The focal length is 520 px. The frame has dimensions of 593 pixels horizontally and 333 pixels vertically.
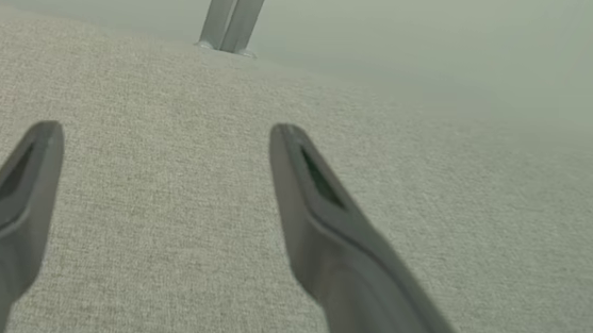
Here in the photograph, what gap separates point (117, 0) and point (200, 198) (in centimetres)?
52.1

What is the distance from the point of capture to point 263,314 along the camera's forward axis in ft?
0.842

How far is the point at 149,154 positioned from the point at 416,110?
291 millimetres

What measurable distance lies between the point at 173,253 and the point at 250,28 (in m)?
0.592

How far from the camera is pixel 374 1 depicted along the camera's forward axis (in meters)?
0.815

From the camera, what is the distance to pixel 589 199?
489 millimetres

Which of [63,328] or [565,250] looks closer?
[63,328]

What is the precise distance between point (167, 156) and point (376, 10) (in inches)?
23.49

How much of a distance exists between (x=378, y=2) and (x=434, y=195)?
1.638 feet

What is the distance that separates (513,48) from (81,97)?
0.786 meters

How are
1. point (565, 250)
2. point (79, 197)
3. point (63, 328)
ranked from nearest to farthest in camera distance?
point (63, 328) → point (79, 197) → point (565, 250)

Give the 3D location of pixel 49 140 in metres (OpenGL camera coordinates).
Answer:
(-0.045, 0.004, -0.088)

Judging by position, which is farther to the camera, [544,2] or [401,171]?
[544,2]

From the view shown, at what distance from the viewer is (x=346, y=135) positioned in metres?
0.416

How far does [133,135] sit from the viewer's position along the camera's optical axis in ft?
1.028

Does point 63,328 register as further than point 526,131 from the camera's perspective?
No

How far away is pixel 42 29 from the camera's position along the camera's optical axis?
1.282 ft

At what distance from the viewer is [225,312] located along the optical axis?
24.8 centimetres

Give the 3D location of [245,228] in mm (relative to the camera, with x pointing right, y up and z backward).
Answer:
(-28, -33, -291)

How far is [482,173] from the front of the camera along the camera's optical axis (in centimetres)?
45.1

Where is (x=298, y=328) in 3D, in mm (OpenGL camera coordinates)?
(-1, -75, -259)

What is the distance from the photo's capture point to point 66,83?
331 mm

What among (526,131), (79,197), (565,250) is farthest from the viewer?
(526,131)
